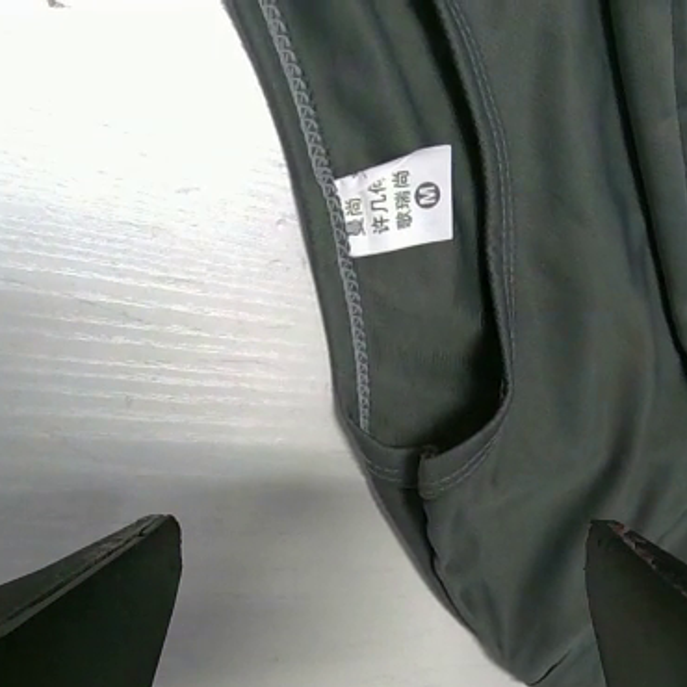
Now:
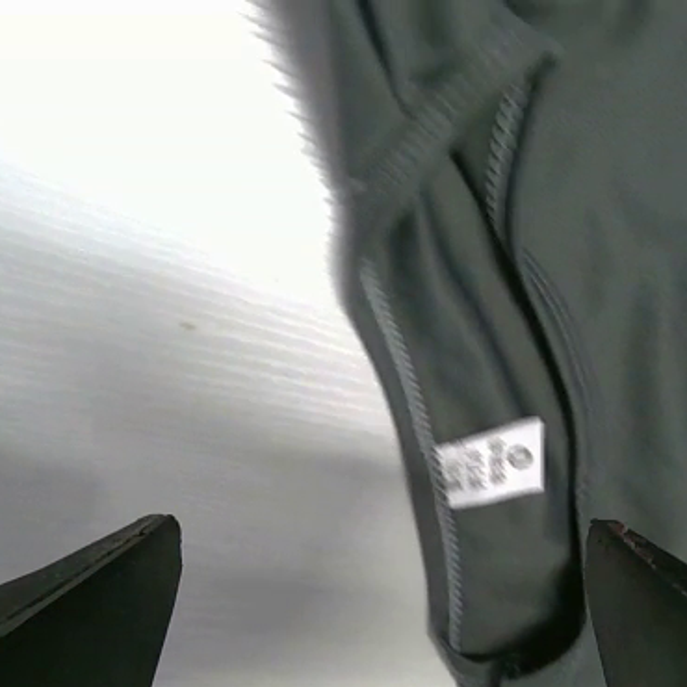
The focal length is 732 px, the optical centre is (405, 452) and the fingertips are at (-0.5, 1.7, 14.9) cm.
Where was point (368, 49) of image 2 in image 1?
out of view
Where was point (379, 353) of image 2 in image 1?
[266, 57]
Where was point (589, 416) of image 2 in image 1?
[499, 163]
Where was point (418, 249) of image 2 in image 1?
out of view
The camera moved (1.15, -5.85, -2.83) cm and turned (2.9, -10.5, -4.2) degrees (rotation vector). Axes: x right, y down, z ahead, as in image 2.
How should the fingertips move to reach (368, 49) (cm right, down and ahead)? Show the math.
In image 1: out of view, so can't triangulate
Depth by eye ≈ 17.4 cm
Right of the camera = (x − centre x) × depth / focal length = (368 − 405) × 17.4 / 732 = -0.9 cm
Down from the camera = (y − centre y) × depth / focal length = (49 − 452) × 17.4 / 732 = -9.6 cm
From the fingertips = (right, down, depth) − fingertips = (-0.9, -9.6, 17.4) − (-0.5, 1.7, 14.9) = (-0.4, -11.3, 2.5) cm
Between the fingers? no
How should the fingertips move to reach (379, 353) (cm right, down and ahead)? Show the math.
In image 1: (266, 57)
Lens distortion: small
With the camera's turn undone = (266, 57) rotated by (-2.9, 10.5, 4.2) degrees = (430, 105)
Parallax in y = 105 − 353 = -248 px
Pixels from centre = 105 − 452 = -347 px
Depth = (focal length × move down − pixels from centre × move ahead) / parallax = (732 × (-5.85) − (-347) × (-2.83)) / (-248) = (-4282.2 − 982.01) / (-248) = -5264.21 / (-248) = 21.2 cm
Right of the camera = (x − centre x) × depth / focal length = (379 − 405) × 21.2 / 732 = -0.8 cm
Down from the camera = (y − centre y) × depth / focal length = (353 − 452) × 21.2 / 732 = -2.9 cm
From the fingertips = (right, down, depth) − fingertips = (-0.8, -2.9, 21.2) − (-0.5, 1.7, 14.9) = (-0.3, -4.6, 6.3) cm
Between the fingers? no
